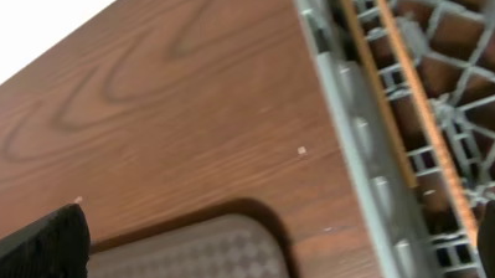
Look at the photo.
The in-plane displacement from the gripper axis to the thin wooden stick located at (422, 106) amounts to 11 cm to the right and 6 cm down.
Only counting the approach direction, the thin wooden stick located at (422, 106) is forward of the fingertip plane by 19 cm.
